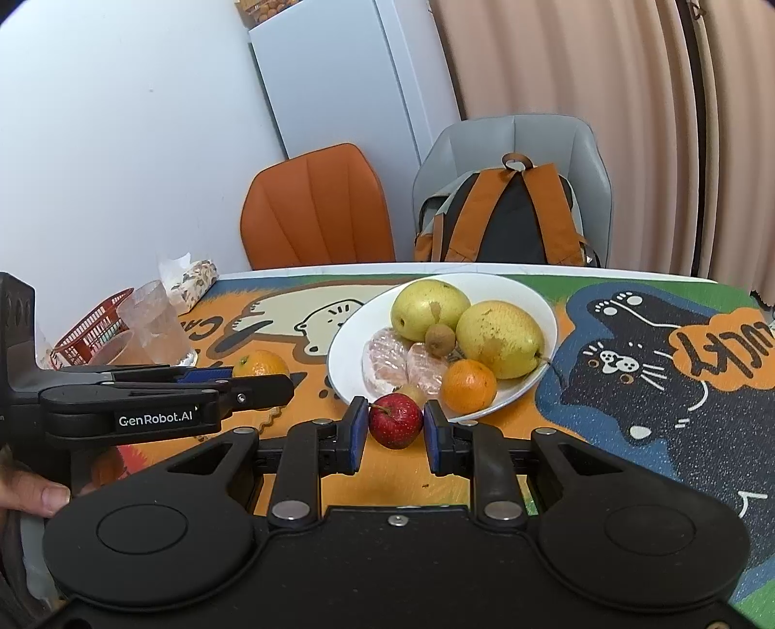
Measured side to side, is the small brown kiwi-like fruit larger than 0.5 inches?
Yes.
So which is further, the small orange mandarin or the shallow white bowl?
The shallow white bowl.
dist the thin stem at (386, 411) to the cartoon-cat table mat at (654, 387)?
Approximately 9.8 inches.
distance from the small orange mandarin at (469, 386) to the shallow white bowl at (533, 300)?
Approximately 5.0 inches.
